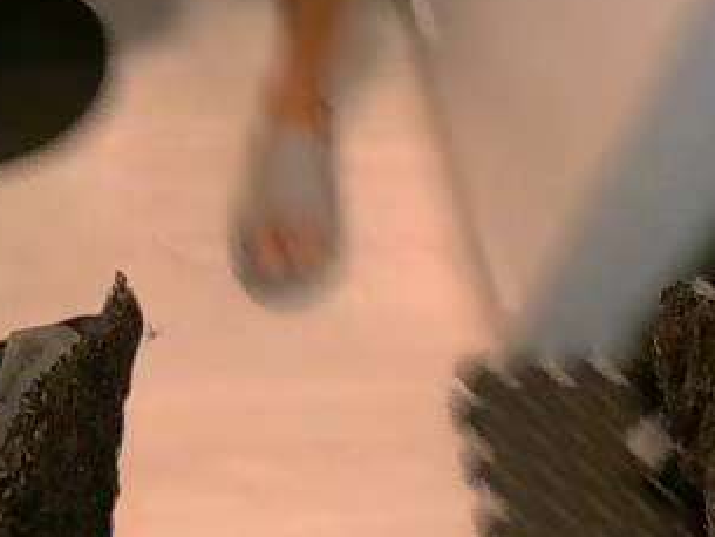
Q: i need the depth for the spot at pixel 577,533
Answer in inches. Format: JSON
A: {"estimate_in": 33.1}
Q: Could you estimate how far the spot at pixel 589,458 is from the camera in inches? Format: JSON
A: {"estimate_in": 34.5}
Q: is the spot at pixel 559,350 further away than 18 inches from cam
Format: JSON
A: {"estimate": true}
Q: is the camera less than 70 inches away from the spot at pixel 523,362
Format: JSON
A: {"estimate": true}
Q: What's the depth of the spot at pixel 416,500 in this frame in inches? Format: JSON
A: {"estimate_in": 35.7}
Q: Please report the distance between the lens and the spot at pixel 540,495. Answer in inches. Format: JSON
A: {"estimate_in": 33.6}
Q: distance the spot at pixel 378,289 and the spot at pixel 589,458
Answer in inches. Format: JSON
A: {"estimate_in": 11.4}
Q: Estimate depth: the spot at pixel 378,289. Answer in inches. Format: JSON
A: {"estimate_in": 40.9}
